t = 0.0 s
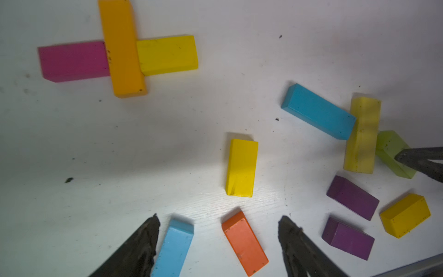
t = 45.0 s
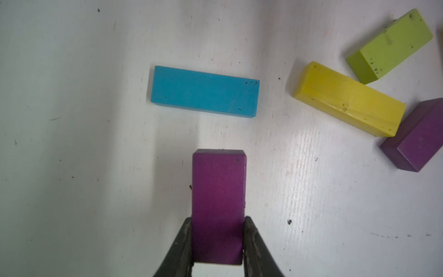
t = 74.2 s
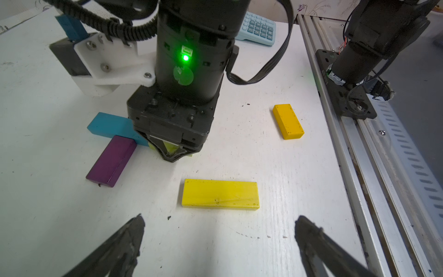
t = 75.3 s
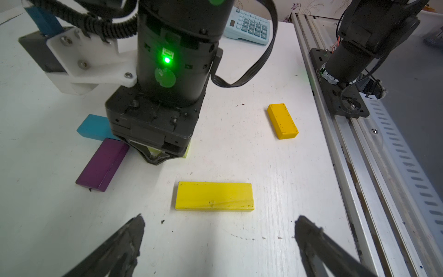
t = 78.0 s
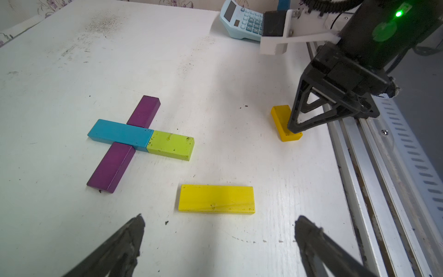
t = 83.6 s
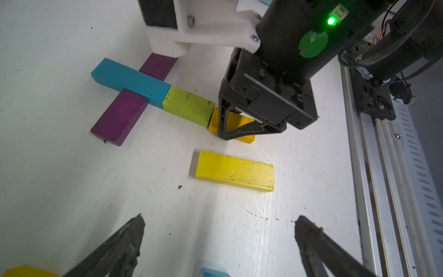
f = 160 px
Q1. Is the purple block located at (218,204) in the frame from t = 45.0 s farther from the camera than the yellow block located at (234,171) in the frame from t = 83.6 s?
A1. No

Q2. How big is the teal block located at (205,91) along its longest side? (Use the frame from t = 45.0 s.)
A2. Approx. 3.5 inches

